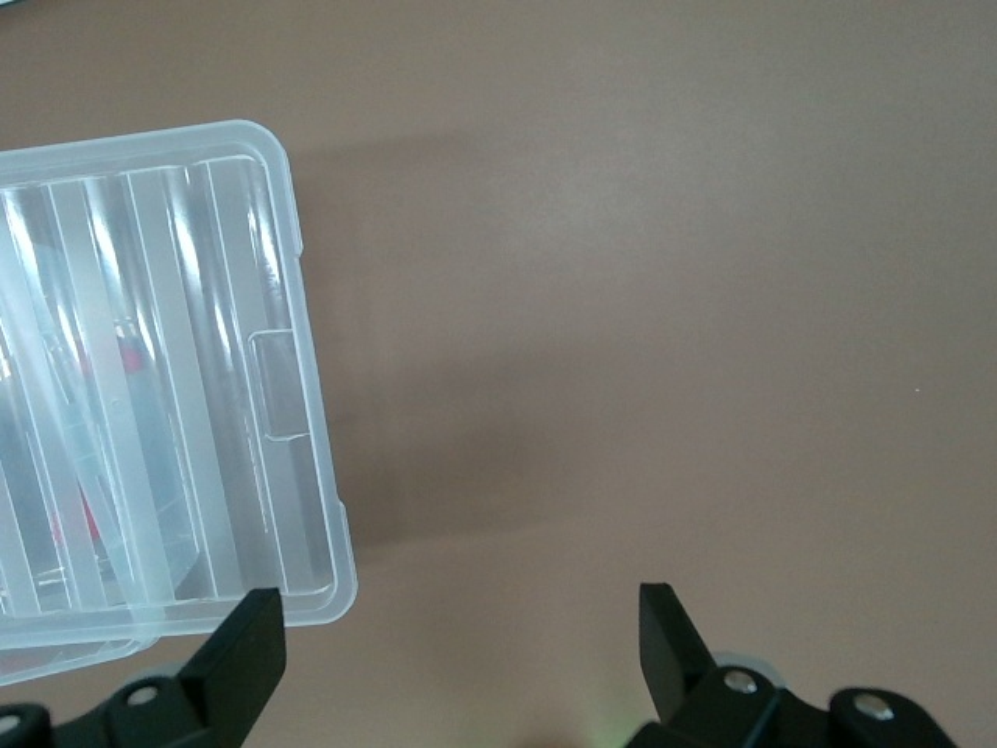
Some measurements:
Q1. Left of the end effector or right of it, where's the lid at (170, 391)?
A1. Left

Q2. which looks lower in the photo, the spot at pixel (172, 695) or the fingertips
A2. The spot at pixel (172, 695)

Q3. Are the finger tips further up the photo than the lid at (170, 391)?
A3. No

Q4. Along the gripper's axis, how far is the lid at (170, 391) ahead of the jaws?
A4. 32.9 cm

